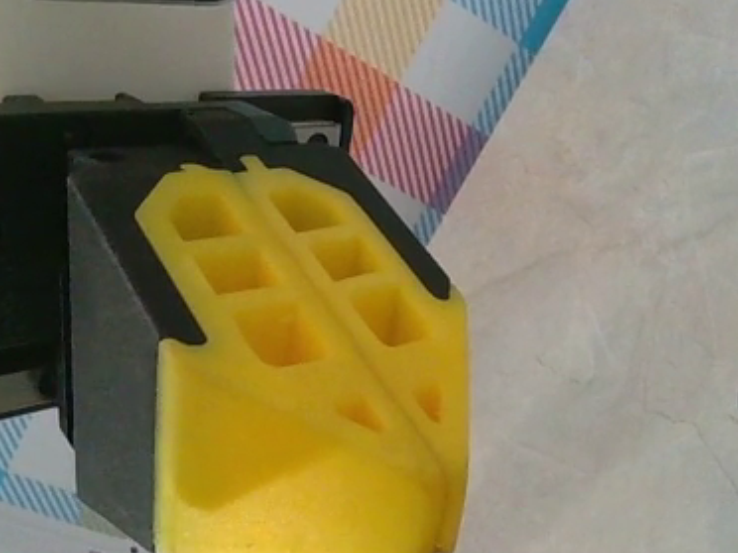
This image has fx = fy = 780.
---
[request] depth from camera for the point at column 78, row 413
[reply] Roughly 0.121 meters
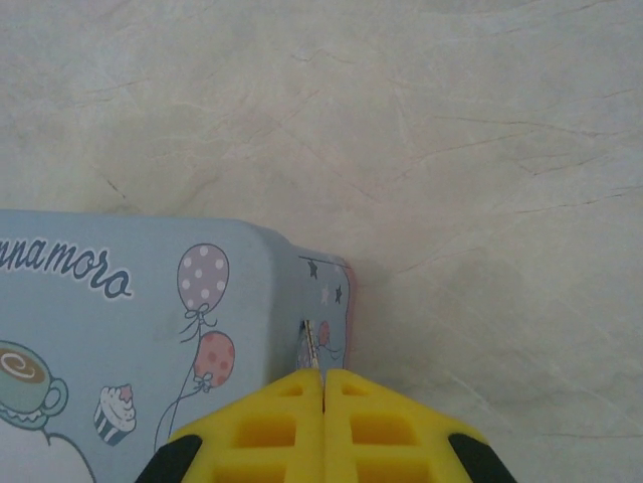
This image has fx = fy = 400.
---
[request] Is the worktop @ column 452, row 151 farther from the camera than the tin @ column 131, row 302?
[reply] Yes
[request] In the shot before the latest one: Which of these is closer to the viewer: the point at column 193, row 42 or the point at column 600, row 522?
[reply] The point at column 193, row 42
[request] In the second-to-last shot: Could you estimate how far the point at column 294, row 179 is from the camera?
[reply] Roughly 0.127 meters
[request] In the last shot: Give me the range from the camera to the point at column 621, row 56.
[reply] Roughly 0.135 meters
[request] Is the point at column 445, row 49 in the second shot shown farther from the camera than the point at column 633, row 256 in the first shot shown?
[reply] No
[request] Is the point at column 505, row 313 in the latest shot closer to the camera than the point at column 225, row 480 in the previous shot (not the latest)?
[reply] No
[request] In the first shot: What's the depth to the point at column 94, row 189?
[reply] Roughly 0.107 meters
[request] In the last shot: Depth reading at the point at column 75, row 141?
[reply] Roughly 0.230 meters
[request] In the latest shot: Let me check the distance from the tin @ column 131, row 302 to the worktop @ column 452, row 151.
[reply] Roughly 0.123 meters
